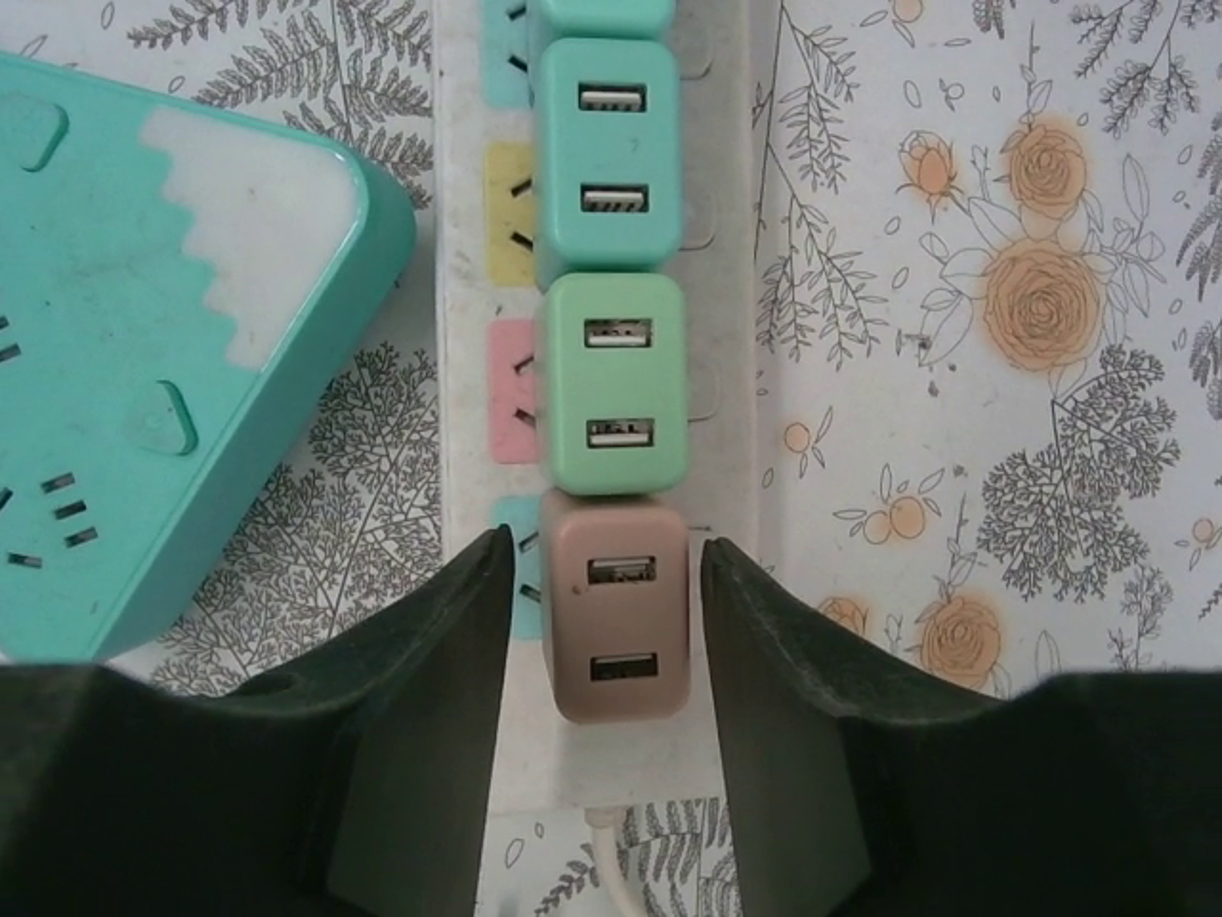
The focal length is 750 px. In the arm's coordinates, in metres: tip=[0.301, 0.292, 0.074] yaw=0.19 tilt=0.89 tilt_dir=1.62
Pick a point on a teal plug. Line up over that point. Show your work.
Teal plug: at (606, 144)
Spot straight below the gripper: (606, 552)
Error right in the image ≈ -0.003 m
Error up in the image ≈ 0.074 m
Image right, in the arm's axes = (cos(yaw), sin(yaw)) = (cos(0.19), sin(0.19)) = (0.982, 0.189)
Image up, in the arm's axes = (-sin(yaw), cos(yaw)) = (-0.189, 0.982)
Move = error right * image right + error up * image up = -0.003 * (0.982, 0.189) + 0.074 * (-0.189, 0.982) = (-0.017, 0.072) m
Goal = tip + move = (0.301, 0.292) + (-0.017, 0.072) = (0.284, 0.364) m
Distance to move = sqrt((-0.017)^2 + 0.072^2) = 0.074 m
Lined up to begin with (within 0.02 m)? 0.074 >= 0.02, so no
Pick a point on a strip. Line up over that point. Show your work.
Strip: at (736, 287)
Spot straight below the gripper: (606, 552)
Error right in the image ≈ 0.036 m
Error up in the image ≈ 0.060 m
Image right, in the arm's axes = (cos(yaw), sin(yaw)) = (cos(0.19), sin(0.19)) = (0.982, 0.189)
Image up, in the arm's axes = (-sin(yaw), cos(yaw)) = (-0.189, 0.982)
Move = error right * image right + error up * image up = 0.036 * (0.982, 0.189) + 0.060 * (-0.189, 0.982) = (0.024, 0.066) m
Goal = tip + move = (0.301, 0.292) + (0.024, 0.066) = (0.325, 0.358) m
Distance to move = sqrt(0.024^2 + 0.066^2) = 0.070 m
Lined up to begin with (within 0.02 m)? 0.070 >= 0.02, so no
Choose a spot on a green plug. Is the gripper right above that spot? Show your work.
Green plug: at (611, 383)
Spot straight below the gripper: (606, 552)
Error right in the image ≈ -0.001 m
Error up in the image ≈ 0.032 m
Image right, in the arm's axes = (cos(yaw), sin(yaw)) = (cos(0.19), sin(0.19)) = (0.982, 0.189)
Image up, in the arm's axes = (-sin(yaw), cos(yaw)) = (-0.189, 0.982)
Move = error right * image right + error up * image up = -0.001 * (0.982, 0.189) + 0.032 * (-0.189, 0.982) = (-0.007, 0.031) m
Goal = tip + move = (0.301, 0.292) + (-0.007, 0.031) = (0.294, 0.323) m
Distance to move = sqrt((-0.007)^2 + 0.031^2) = 0.032 m
Lined up (within 0.02 m)? 0.032 >= 0.02, so no
